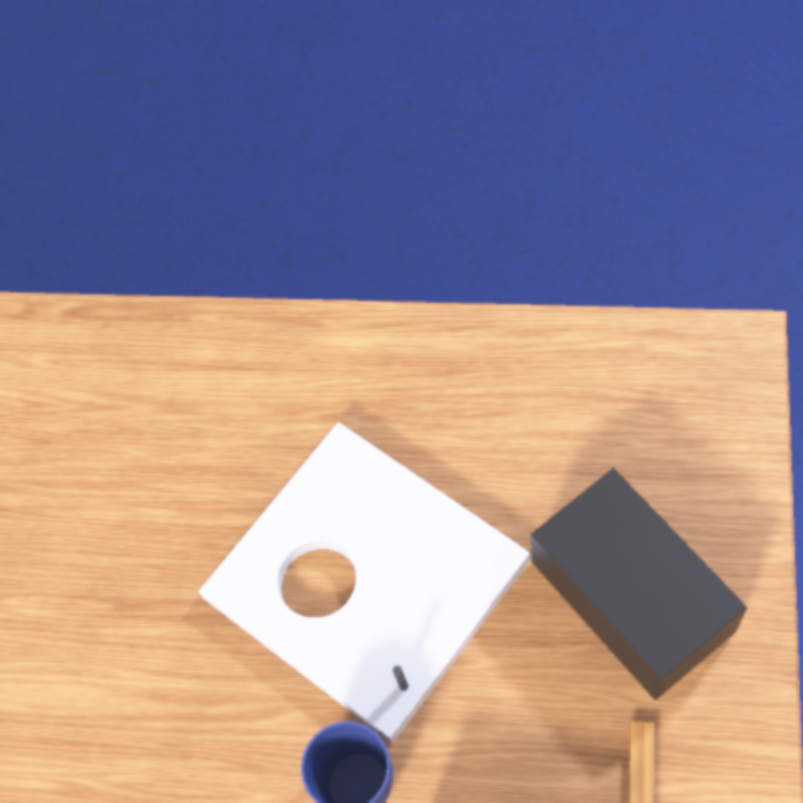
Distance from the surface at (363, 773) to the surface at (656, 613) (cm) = 19
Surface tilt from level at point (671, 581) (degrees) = 0
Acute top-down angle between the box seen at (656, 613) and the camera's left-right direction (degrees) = 52
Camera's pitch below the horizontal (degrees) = 65
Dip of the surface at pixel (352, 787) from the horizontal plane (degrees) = 0
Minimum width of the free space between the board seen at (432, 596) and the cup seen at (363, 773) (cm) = 1
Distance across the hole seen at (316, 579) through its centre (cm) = 5
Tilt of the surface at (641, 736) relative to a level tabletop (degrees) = 0
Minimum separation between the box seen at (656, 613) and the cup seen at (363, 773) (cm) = 13
